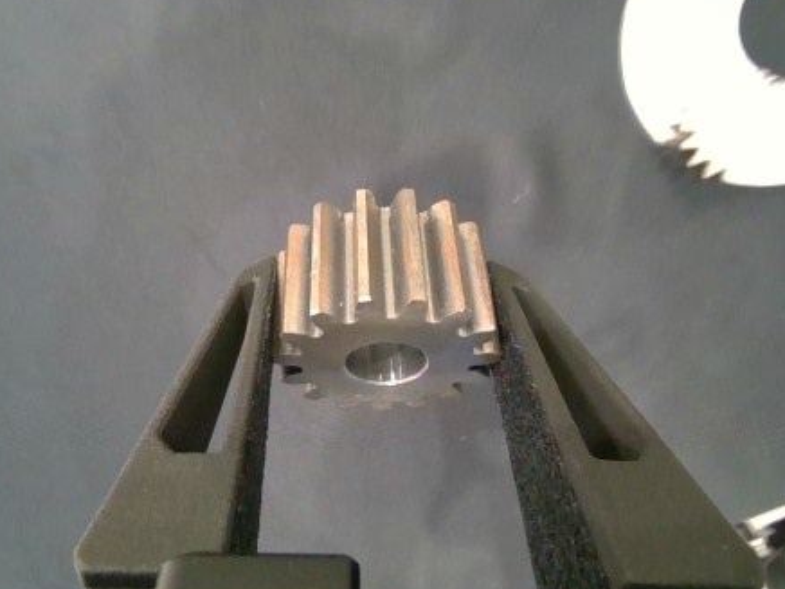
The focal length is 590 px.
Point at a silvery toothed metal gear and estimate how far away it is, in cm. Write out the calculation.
Pixel: (387, 325)
Opposite edges: (279, 298), (490, 298)
Span in pixels = 490 - 279 = 211 px
Actual span ≈ 3.8 cm
Depth = focal length * actual span / span in pixels = 590 * 3.8 / 211 = 10.6 cm
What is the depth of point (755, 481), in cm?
31.4
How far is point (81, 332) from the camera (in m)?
0.339
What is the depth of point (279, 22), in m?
0.288
